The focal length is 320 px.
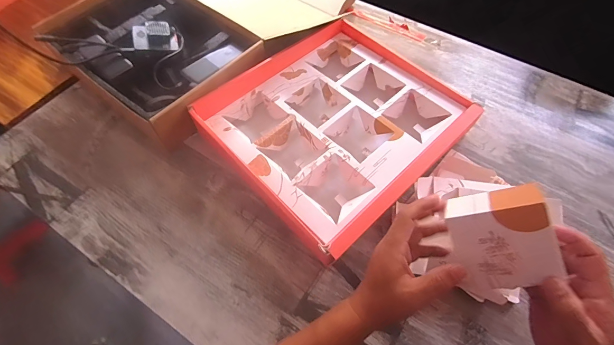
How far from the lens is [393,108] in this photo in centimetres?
58.8

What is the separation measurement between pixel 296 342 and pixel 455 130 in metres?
0.423

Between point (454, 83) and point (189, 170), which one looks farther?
point (454, 83)

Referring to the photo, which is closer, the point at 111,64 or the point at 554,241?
the point at 554,241

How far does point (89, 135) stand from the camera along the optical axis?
602 millimetres

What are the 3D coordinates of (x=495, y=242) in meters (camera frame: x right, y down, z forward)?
(0.183, 0.068, 0.314)

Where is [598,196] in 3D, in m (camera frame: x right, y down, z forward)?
(0.486, 0.040, 0.540)

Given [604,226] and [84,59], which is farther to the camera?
[84,59]

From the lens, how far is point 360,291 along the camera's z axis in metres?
0.359

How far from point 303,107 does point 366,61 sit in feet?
0.508

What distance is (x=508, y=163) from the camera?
572 mm

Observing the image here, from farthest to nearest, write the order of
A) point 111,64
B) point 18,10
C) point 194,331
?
point 18,10 → point 111,64 → point 194,331

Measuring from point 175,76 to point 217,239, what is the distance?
32.9 centimetres

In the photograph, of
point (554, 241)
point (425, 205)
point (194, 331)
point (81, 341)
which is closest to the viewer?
point (554, 241)

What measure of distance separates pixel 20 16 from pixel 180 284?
801 millimetres

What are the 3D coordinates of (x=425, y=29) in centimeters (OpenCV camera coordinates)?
(27.5, -33.3, 75.5)

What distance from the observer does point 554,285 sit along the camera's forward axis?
0.973 feet

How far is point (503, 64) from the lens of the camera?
701mm

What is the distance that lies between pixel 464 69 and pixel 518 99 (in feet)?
0.394

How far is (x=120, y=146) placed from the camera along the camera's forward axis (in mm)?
585

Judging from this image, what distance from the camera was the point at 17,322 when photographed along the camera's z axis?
1.152 m

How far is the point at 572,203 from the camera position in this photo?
53.8 centimetres

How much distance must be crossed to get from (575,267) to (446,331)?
183 mm
